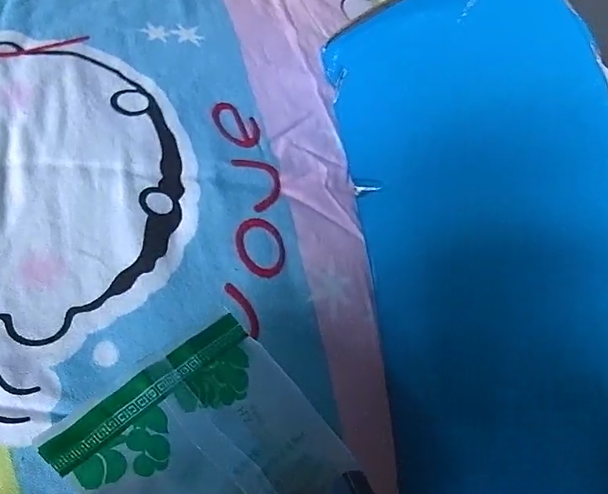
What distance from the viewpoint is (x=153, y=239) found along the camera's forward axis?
151mm

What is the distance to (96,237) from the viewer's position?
0.450 ft

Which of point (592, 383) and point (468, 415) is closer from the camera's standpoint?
point (592, 383)

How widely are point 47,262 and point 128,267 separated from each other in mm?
26

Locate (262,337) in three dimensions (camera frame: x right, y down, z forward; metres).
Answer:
(-0.014, 0.032, 0.169)

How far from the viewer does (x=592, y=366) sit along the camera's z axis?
0.481ft

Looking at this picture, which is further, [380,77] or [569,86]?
[380,77]

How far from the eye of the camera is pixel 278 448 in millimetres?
111

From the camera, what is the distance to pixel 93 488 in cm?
8.2

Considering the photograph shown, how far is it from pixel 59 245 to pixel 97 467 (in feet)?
0.229

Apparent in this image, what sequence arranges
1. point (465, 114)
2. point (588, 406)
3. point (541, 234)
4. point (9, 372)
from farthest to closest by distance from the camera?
point (465, 114) > point (541, 234) > point (588, 406) > point (9, 372)

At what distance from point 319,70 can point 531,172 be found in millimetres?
130

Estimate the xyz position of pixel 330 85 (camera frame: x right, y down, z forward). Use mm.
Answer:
(16, -86, 248)

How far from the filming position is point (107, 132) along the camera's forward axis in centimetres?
15.2

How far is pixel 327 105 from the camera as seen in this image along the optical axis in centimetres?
24.4

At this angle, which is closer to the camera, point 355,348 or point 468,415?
point 468,415

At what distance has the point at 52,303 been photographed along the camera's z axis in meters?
0.121

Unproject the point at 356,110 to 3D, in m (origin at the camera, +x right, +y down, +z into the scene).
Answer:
(0.027, -0.068, 0.234)

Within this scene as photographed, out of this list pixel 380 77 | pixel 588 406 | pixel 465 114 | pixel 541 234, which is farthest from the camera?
pixel 380 77

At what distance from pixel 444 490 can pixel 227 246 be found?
13.4 centimetres

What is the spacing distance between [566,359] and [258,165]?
13.9 cm

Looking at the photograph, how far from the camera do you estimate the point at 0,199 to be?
12.0cm

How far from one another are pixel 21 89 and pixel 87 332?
0.278 feet
